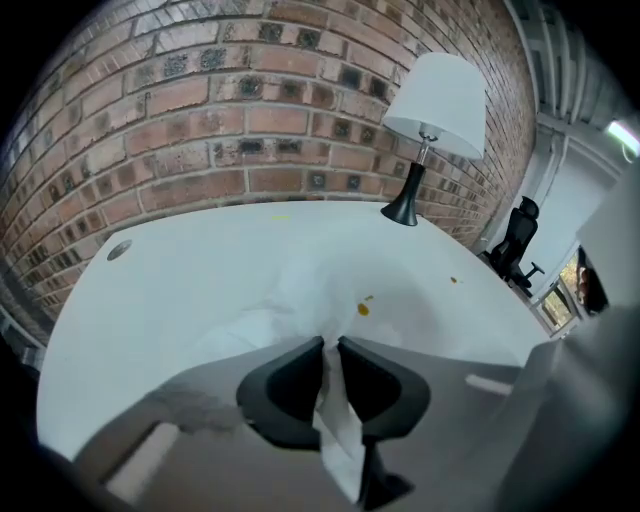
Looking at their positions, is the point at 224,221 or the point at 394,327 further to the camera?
the point at 224,221

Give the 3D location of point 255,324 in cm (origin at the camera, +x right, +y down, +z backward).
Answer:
(-6.0, 5.5, -11.9)

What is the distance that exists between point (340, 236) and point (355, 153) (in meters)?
0.236

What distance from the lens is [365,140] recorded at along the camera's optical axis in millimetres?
298

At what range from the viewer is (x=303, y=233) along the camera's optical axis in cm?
23.1

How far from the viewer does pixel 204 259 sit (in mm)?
162

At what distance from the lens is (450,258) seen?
0.243 meters

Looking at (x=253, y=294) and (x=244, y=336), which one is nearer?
(x=244, y=336)

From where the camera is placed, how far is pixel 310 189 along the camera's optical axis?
0.338 m

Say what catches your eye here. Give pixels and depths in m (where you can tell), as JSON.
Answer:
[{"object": "crumpled bulk", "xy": [295, 296], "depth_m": 0.140}, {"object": "lamp", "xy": [441, 100]}, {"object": "brick wall", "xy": [249, 100]}]

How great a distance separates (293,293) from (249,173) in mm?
270

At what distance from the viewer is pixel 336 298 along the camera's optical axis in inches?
5.68

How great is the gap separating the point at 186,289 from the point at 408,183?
1.414 feet

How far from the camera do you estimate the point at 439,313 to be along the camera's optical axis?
14.5cm

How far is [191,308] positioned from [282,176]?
0.959 feet

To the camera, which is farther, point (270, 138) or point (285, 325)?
point (270, 138)

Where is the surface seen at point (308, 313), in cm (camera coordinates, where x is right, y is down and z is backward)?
(-1.4, 4.7, -13.2)

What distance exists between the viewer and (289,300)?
137 millimetres
